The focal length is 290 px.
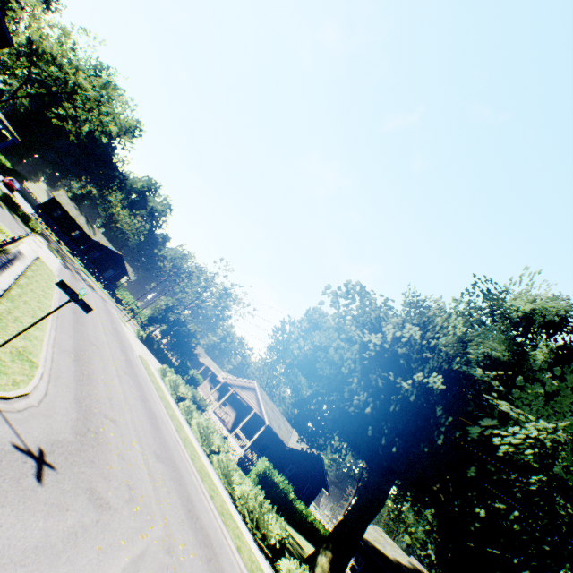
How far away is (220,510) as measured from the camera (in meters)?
12.6

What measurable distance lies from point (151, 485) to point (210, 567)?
290 cm

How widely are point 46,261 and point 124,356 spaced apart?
10.8 metres

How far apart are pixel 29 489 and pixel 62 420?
9.65 feet

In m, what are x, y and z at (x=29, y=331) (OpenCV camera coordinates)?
(-8.96, 1.57, 9.97)

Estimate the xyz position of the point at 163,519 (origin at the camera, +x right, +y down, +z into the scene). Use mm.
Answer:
(-3505, 6640, 8156)

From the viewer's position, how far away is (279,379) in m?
79.0

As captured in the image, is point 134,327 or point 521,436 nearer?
point 521,436

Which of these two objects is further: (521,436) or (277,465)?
(277,465)

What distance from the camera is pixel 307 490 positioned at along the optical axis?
34.6 metres

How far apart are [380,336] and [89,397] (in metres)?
12.4

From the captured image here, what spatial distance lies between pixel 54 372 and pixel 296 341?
18492 millimetres

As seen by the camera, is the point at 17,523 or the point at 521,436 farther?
the point at 521,436

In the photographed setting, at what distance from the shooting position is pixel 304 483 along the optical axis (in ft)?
111

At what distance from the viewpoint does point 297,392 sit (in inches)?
764

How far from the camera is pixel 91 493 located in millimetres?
6395

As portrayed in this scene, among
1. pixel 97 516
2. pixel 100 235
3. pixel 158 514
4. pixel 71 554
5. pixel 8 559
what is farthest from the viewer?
pixel 100 235

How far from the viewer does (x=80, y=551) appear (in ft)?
16.3

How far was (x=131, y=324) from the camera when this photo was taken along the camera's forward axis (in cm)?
4491

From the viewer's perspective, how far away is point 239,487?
52.9 ft

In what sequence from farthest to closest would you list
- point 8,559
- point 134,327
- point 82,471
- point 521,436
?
point 134,327 > point 521,436 > point 82,471 > point 8,559

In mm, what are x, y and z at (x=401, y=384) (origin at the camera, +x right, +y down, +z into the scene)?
(5132, 4374, 12781)

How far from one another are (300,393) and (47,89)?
10546 centimetres
